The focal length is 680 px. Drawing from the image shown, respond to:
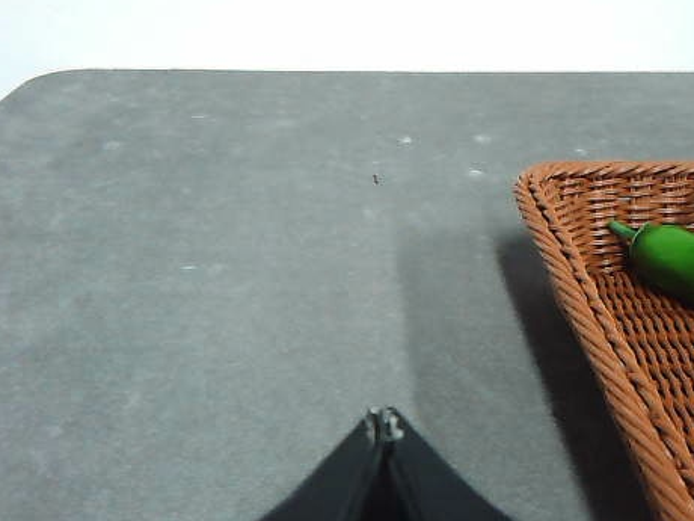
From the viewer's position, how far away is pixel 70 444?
0.932ft

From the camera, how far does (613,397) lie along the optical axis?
22.1cm

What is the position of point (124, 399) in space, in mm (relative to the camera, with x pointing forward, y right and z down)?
(306, -98, 62)

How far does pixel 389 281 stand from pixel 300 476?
14.8cm

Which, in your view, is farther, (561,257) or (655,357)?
(655,357)

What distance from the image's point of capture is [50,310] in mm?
366

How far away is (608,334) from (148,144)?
0.43 metres

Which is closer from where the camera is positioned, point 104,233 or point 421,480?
point 421,480

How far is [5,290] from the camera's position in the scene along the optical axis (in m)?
0.38

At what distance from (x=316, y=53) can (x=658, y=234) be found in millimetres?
482

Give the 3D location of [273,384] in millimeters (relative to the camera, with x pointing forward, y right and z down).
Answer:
(314, -34, 57)

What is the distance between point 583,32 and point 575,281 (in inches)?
21.62

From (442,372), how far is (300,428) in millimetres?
74

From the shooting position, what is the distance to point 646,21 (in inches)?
28.74

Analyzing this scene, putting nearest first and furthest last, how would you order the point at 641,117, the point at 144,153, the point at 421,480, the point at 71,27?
the point at 421,480 < the point at 144,153 < the point at 641,117 < the point at 71,27

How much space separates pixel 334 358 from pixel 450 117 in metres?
0.36

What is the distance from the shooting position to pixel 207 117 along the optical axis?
0.62 metres

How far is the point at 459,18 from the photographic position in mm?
725

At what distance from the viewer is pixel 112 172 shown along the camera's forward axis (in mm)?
517

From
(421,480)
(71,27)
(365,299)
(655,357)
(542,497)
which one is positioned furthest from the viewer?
(71,27)

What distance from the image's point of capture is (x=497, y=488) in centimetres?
26.0

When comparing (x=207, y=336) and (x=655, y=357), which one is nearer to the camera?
(x=655, y=357)

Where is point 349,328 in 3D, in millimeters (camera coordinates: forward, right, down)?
(351, 1, 35)
